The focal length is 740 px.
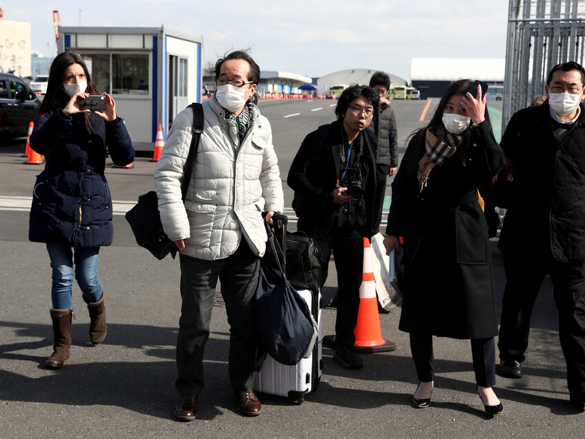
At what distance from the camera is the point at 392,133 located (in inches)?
312

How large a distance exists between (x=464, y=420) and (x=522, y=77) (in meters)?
5.65

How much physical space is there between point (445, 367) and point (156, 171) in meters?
2.25

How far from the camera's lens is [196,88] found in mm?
19026

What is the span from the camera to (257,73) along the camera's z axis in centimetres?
393

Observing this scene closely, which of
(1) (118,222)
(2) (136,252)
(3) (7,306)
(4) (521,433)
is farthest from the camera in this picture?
(1) (118,222)

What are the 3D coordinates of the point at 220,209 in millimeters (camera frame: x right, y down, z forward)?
(-374, -53, 3807)

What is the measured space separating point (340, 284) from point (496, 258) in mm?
3503

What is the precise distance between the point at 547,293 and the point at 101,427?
4.27m

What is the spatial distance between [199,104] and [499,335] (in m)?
2.31

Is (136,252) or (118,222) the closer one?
(136,252)

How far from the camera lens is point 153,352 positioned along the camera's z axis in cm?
490

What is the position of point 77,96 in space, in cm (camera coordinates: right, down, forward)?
(-129, -74, 446)

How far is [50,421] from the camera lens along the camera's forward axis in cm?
382

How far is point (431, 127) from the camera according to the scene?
403 cm

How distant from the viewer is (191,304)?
3.87 m

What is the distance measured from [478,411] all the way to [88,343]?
2620 mm

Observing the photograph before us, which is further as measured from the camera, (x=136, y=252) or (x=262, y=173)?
(x=136, y=252)

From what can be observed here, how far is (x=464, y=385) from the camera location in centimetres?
443

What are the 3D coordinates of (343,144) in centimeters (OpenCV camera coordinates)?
(33, -48, 468)

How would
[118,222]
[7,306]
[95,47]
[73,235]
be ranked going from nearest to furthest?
1. [73,235]
2. [7,306]
3. [118,222]
4. [95,47]

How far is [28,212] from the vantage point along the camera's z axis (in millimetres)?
9932

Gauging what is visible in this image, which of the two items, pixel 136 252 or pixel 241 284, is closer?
pixel 241 284
